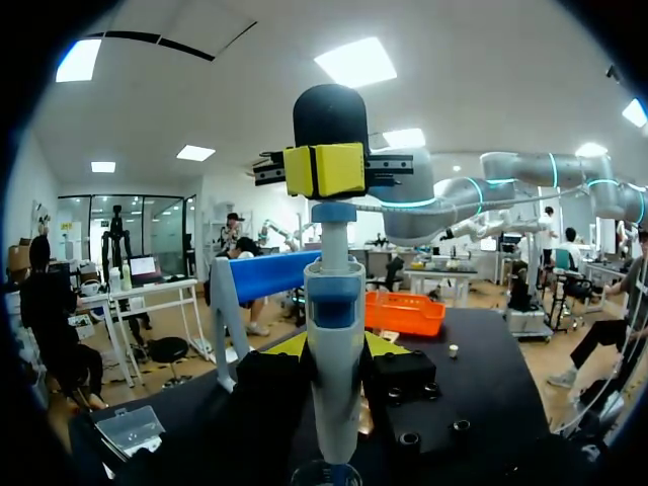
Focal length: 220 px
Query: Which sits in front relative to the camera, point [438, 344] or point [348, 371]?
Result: Point [348, 371].
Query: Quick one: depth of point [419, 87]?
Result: Approx. 5.3 feet.
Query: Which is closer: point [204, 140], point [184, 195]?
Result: Point [204, 140].
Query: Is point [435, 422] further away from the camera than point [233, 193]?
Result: Nope.
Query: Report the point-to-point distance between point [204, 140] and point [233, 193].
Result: Approx. 7.3 feet.
